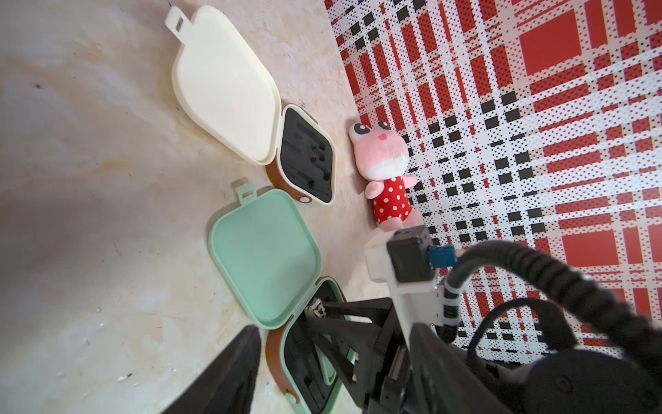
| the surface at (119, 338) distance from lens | 0.13 m |
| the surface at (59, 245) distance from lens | 0.12 m |
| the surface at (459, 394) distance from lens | 0.06 m |
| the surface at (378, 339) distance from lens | 0.19 m |
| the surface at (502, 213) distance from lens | 0.49 m |
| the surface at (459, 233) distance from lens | 0.54 m |
